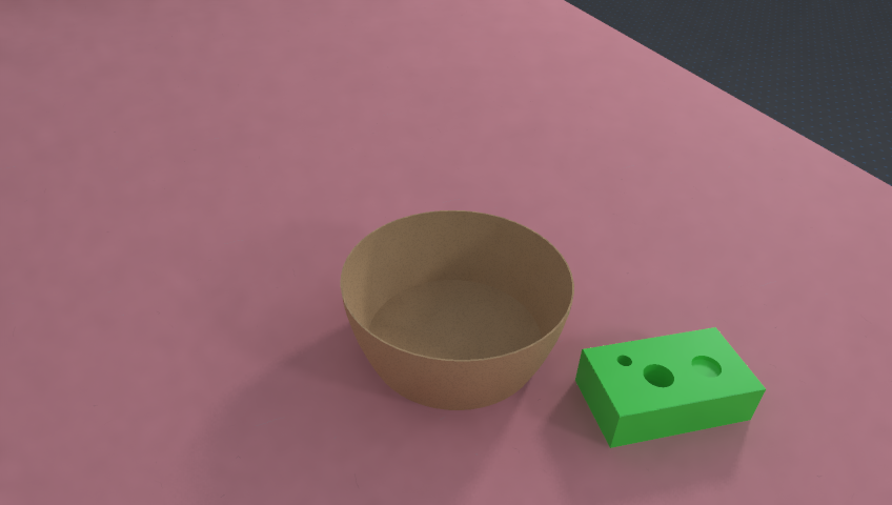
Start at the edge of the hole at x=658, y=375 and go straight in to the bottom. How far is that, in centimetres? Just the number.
1.8
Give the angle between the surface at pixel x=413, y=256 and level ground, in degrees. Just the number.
75
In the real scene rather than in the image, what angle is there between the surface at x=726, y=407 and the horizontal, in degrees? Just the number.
90
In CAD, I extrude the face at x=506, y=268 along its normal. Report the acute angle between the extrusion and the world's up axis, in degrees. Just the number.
73
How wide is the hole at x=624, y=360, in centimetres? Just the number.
1.0
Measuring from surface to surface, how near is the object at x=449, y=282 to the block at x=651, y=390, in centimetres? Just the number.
1.8
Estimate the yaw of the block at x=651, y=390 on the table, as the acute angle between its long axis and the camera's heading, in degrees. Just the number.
76
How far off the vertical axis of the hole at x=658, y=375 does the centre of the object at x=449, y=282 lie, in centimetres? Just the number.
15.0
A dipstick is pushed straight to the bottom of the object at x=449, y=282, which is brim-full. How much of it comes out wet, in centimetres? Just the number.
6.2
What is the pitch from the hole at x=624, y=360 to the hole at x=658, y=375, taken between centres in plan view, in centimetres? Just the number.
2.4
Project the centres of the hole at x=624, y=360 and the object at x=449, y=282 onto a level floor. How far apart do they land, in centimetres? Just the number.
12.6
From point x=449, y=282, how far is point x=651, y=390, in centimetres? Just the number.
19.4
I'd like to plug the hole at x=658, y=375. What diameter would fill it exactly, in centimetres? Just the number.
2.1
